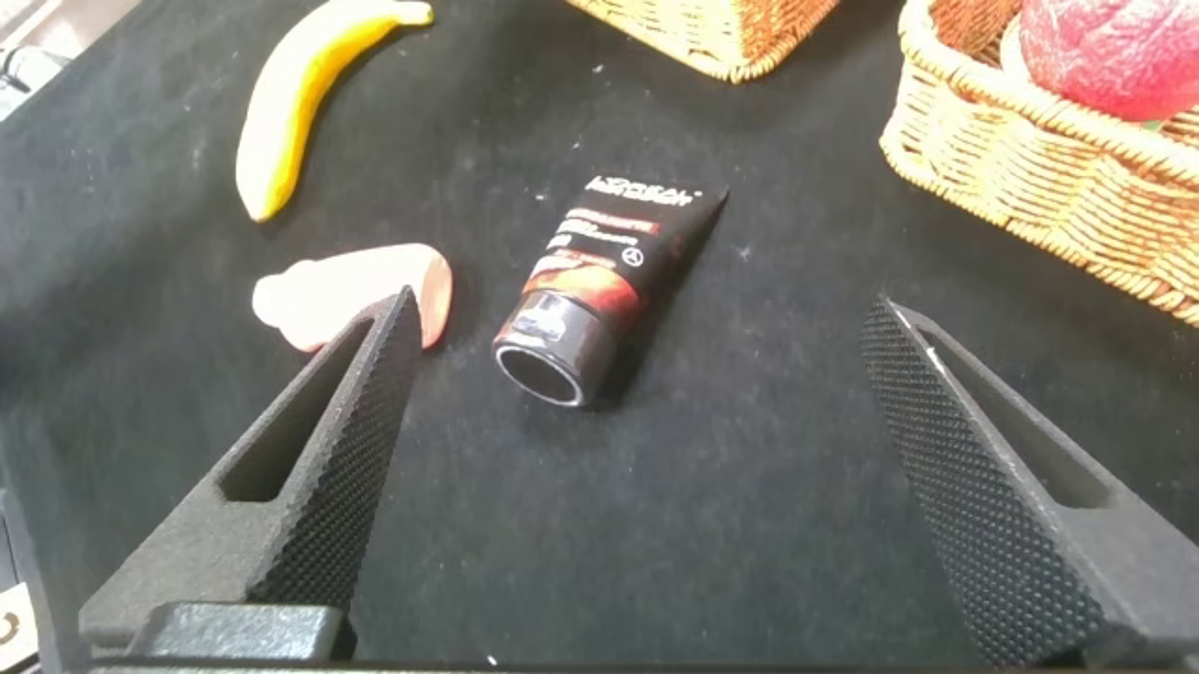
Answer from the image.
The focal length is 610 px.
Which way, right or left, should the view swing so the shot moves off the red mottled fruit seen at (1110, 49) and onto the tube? left
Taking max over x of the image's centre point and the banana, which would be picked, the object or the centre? the centre
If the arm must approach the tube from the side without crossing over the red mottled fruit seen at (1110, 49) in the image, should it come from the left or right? left
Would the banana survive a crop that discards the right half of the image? yes
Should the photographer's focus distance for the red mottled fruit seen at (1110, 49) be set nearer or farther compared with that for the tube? nearer
